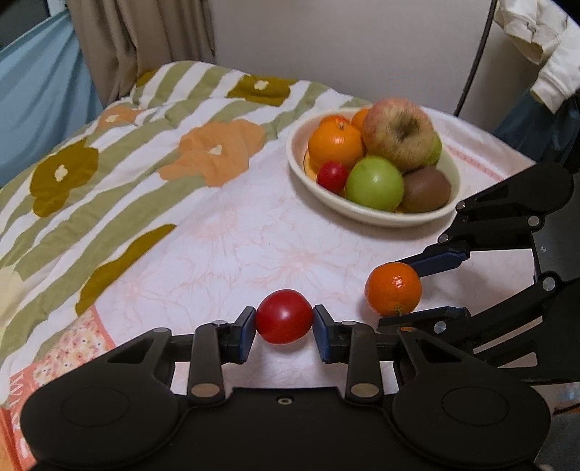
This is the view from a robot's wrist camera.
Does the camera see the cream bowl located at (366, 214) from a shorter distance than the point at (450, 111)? Yes
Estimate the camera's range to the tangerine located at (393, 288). 14.9 centimetres
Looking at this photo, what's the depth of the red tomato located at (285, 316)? 13.9 centimetres
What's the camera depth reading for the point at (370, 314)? 19.6 centimetres
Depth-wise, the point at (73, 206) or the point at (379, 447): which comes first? The point at (379, 447)
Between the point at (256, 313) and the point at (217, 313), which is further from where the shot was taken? The point at (217, 313)
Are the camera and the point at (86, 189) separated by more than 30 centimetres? Yes
